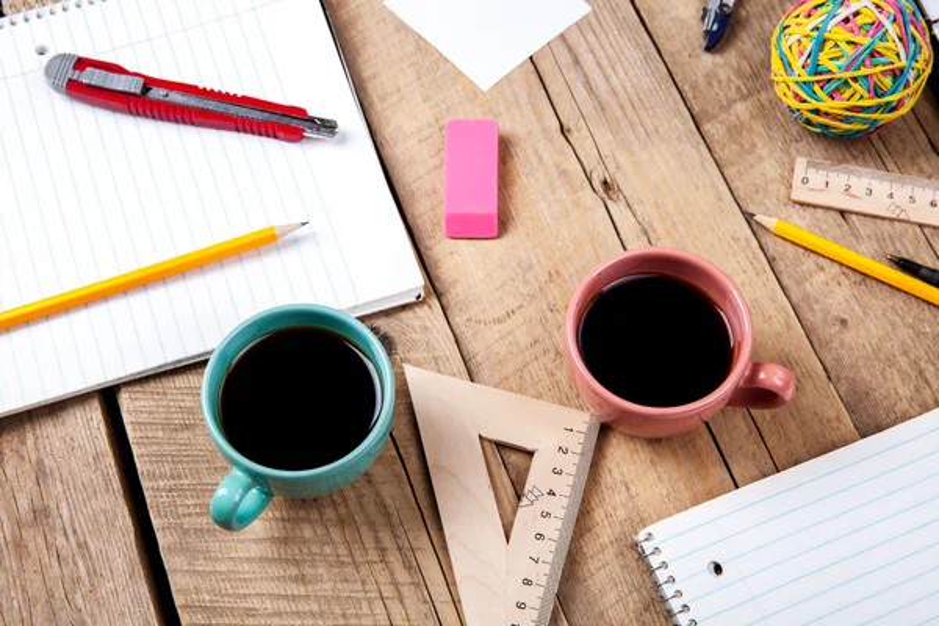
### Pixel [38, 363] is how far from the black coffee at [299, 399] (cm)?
My estimate is 12.0cm.

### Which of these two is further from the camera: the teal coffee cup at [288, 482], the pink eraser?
The pink eraser, it's more distant.

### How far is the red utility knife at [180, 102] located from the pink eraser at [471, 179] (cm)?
13.5cm

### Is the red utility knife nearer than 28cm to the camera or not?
no

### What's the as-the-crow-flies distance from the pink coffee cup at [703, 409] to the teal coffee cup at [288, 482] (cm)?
roughly 15.9cm

